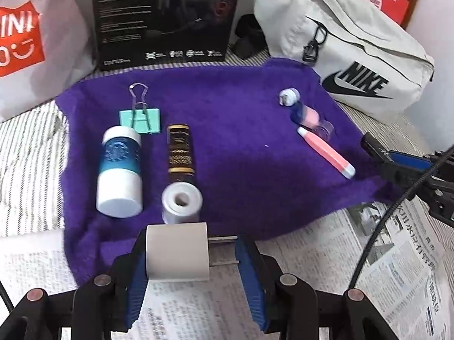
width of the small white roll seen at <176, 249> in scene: 1 in.
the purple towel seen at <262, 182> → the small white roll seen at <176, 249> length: 6 in.
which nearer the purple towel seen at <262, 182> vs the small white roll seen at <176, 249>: The small white roll.
